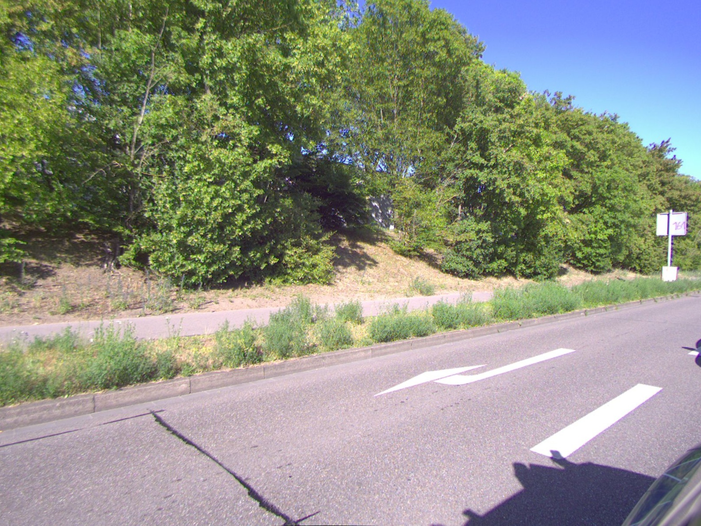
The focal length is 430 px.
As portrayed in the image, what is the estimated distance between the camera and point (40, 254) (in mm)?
9532

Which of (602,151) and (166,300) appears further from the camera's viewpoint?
(602,151)

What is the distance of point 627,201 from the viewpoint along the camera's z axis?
89.3 ft

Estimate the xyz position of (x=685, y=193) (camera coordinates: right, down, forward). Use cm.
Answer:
(2798, -559, 3800)

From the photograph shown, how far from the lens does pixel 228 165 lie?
9.67 m

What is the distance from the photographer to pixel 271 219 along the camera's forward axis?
13.4m

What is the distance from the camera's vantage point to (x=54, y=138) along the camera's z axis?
8.66 metres

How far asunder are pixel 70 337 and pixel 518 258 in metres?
19.2

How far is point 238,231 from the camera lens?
1040 cm

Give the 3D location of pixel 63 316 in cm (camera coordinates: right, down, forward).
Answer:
(-522, 94, 766)

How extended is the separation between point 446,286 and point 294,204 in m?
6.74

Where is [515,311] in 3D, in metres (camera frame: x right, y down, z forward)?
(3.86, 1.10, 10.45)

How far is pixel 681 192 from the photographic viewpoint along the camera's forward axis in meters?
38.0

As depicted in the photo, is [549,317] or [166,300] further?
[549,317]

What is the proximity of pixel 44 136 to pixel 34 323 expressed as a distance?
3.57 metres

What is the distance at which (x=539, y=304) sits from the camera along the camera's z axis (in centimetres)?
1147

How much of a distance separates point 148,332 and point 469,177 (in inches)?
610

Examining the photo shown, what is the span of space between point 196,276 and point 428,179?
616 inches

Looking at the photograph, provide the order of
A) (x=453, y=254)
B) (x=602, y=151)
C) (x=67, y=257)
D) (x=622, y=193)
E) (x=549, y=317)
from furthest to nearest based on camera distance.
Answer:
(x=602, y=151), (x=622, y=193), (x=453, y=254), (x=549, y=317), (x=67, y=257)

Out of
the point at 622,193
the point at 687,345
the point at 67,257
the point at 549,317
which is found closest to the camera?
the point at 687,345

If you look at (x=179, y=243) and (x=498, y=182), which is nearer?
(x=179, y=243)

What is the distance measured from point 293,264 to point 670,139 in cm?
4141

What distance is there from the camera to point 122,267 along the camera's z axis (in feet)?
33.4
